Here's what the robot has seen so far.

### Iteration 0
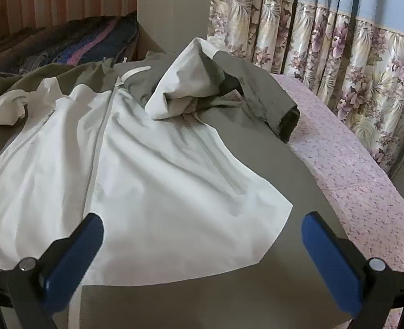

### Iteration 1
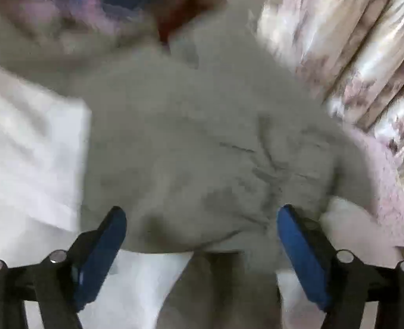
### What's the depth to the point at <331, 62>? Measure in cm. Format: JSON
{"estimate_cm": 23.1}

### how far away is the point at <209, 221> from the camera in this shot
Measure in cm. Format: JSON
{"estimate_cm": 17.8}

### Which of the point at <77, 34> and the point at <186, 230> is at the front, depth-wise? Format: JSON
{"estimate": "point at <186, 230>"}

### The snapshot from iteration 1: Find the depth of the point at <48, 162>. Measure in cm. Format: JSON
{"estimate_cm": 17.6}

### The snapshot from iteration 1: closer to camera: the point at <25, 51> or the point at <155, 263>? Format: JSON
{"estimate": "point at <155, 263>"}

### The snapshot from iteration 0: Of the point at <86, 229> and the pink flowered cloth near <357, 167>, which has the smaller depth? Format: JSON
{"estimate": "point at <86, 229>"}

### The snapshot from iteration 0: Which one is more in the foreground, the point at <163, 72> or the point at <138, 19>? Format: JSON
{"estimate": "point at <163, 72>"}

